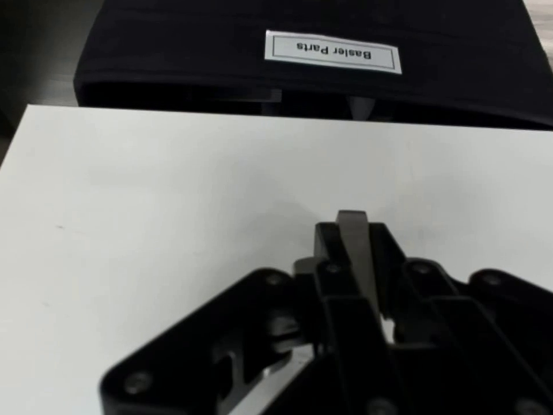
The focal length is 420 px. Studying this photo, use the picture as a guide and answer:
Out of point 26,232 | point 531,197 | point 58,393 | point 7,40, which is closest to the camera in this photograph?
point 58,393

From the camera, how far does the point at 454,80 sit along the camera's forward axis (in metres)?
0.283

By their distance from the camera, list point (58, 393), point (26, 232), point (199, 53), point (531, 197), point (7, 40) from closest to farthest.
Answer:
point (58, 393), point (26, 232), point (531, 197), point (199, 53), point (7, 40)

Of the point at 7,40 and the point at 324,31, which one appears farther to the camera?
the point at 7,40

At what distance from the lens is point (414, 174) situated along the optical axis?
211 mm

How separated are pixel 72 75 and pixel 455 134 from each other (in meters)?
0.680

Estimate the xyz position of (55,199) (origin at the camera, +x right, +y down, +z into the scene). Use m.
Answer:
(-0.100, -0.004, 0.192)

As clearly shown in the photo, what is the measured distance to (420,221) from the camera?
0.646 ft

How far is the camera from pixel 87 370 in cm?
15.5

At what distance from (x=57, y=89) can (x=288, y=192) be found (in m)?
0.693

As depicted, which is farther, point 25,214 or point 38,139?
point 38,139

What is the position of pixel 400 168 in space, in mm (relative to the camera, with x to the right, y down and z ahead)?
(63, -20, 213)

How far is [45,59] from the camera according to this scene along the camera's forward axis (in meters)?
0.684

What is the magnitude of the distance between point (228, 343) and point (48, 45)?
715 millimetres

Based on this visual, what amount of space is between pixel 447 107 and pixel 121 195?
8.11 inches

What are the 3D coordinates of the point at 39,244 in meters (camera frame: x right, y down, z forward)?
(-0.101, 0.016, 0.180)

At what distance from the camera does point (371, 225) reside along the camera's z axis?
165 millimetres

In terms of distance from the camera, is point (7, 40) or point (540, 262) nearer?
point (540, 262)

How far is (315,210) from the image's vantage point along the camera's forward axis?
0.197 meters

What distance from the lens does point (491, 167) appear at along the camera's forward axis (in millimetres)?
216

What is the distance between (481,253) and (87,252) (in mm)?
173

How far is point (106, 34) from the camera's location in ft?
0.916

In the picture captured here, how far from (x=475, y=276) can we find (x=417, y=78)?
19.0 centimetres
